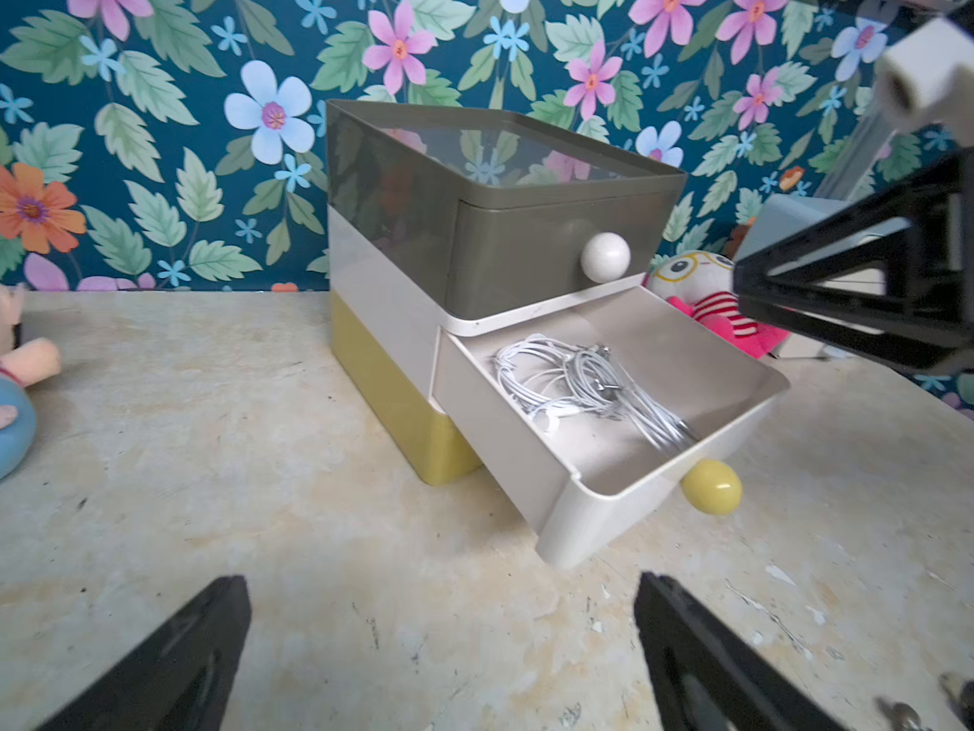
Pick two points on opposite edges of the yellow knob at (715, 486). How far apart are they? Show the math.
True size ≈ 2.7 cm
Opposite edges: (695, 507), (732, 469)
Size in pixels = √((732 − 695)² + (507 − 469)²) = 53 px
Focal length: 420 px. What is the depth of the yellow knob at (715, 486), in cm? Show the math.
Depth = focal length × true size ÷ size in pixels = 420 × 2.7 ÷ 53 = 21.4 cm
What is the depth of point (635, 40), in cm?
49.7
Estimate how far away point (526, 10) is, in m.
0.452
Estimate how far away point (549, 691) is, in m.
0.236
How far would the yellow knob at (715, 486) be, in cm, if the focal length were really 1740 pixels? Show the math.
Depth = focal length × true size ÷ size in pixels = 1740 × 2.7 ÷ 53 = 88.6 cm
